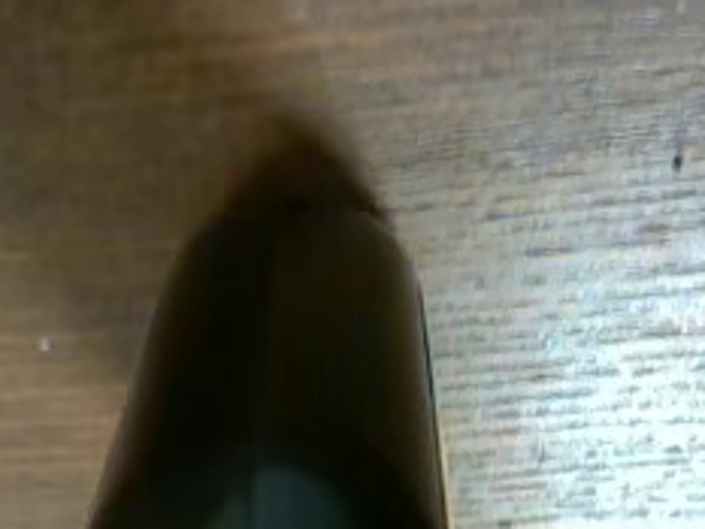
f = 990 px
<question>what is distance of pixel <180, 318> to the camera
[cm] A rough figure will do.</question>
<answer>Roughly 10 centimeters.</answer>
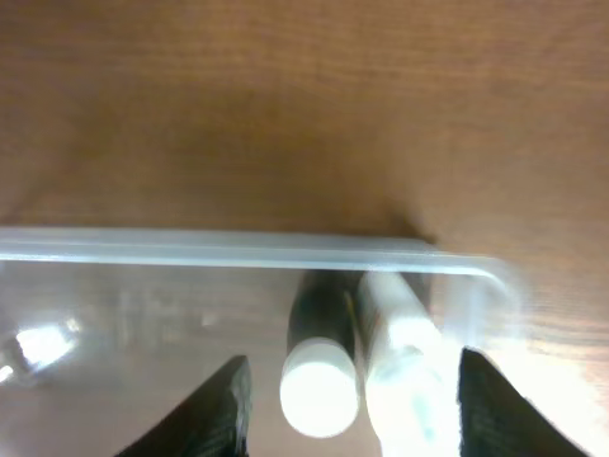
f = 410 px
<question>what is distance of pixel <438, 158> to the camera
[cm] A rough figure will do.</question>
<answer>Roughly 25 centimeters.</answer>
